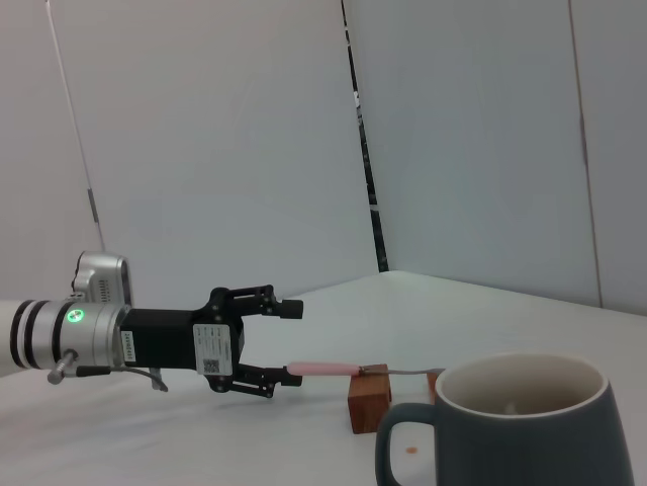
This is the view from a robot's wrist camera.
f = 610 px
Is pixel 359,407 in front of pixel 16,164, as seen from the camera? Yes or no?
yes
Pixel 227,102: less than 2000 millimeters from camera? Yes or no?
yes
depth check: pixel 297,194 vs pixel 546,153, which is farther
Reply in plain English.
Looks like pixel 297,194.
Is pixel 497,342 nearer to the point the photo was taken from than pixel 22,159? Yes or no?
yes
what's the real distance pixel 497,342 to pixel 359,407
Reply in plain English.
My estimate is 208 millimeters.
